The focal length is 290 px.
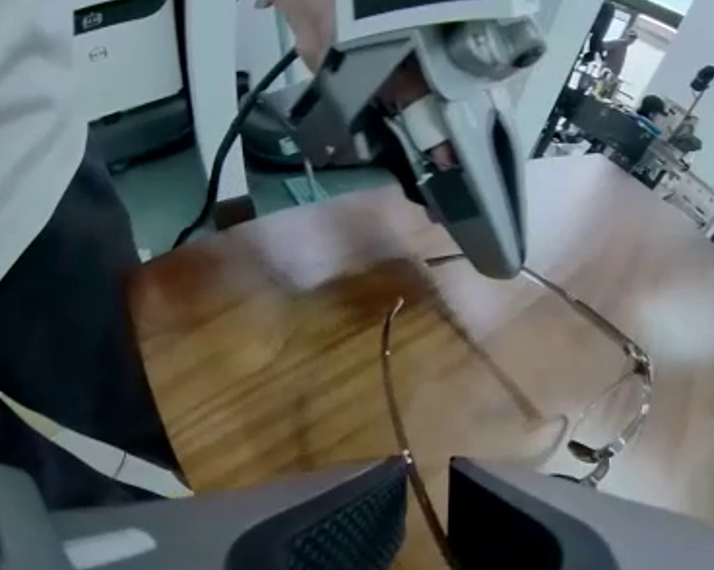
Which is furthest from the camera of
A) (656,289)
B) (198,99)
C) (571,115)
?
(571,115)

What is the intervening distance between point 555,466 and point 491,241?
128 mm

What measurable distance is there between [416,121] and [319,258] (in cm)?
11.6

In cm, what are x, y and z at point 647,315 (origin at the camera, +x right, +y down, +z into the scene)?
(27.9, 2.4, 19.8)

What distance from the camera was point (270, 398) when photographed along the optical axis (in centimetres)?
14.4

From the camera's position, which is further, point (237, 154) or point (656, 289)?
point (237, 154)

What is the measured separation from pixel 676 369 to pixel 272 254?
0.353 m

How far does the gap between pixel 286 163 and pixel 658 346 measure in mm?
1108

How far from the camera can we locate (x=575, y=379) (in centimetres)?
15.2

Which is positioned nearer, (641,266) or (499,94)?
(499,94)

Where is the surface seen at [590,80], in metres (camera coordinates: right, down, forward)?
(0.976, -0.972, 0.919)

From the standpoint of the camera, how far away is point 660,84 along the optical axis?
8.561ft

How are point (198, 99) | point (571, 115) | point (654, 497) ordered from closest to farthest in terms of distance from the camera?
1. point (654, 497)
2. point (198, 99)
3. point (571, 115)

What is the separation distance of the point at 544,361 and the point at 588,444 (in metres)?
0.061

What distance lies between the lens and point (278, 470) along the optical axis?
0.121m

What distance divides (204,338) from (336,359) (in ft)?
0.254

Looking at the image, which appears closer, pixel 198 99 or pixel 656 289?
pixel 656 289

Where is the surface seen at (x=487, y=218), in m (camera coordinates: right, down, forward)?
(0.060, -0.033, 0.127)

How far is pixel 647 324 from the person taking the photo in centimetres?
18.9

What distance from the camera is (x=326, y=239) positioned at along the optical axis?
0.740ft

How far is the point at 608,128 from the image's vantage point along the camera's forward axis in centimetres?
87.5

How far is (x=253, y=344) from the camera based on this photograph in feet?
0.539

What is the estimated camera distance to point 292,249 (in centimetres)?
21.6
